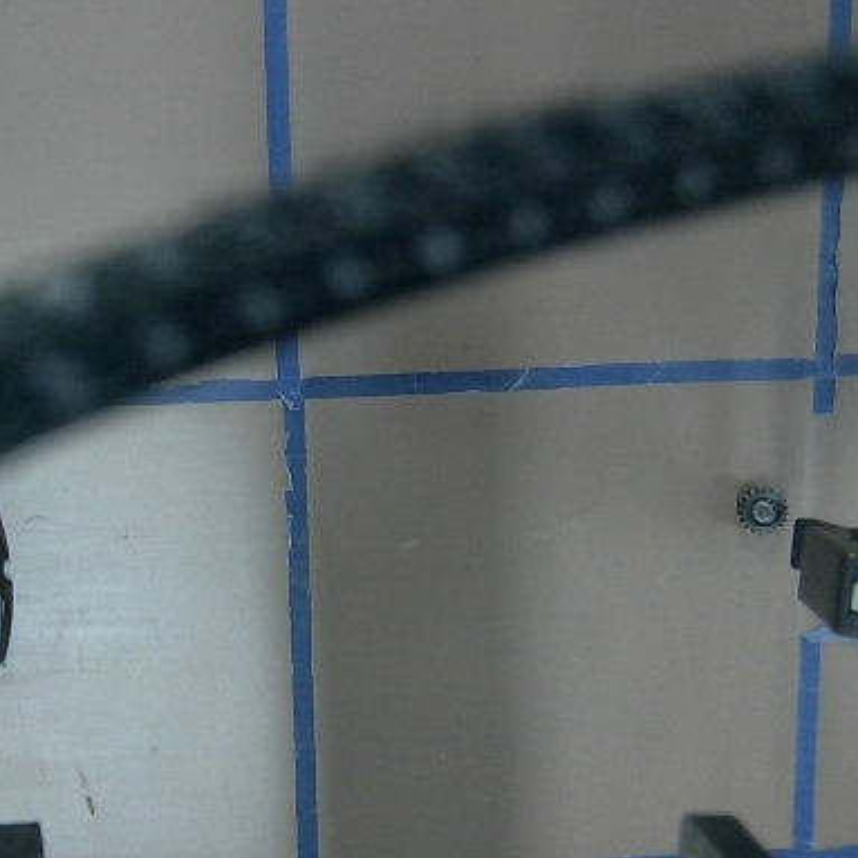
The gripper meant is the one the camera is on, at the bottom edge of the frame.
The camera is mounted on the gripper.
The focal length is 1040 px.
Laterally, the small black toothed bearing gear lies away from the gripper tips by two hundred ten millimetres to the right.
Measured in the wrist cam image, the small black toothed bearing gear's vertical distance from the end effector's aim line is two millimetres up.
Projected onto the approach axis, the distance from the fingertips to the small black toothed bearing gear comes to three hundred twenty millimetres.
